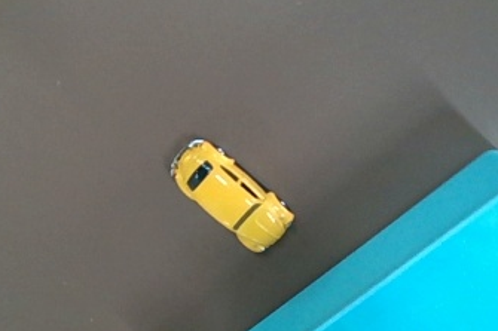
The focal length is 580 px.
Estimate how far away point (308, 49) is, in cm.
44.9
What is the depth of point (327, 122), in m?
0.46
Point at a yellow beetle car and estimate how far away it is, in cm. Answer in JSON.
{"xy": [208, 175], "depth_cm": 45.6}
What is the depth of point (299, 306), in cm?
47.9
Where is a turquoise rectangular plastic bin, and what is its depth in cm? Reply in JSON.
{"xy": [497, 330], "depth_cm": 49.8}
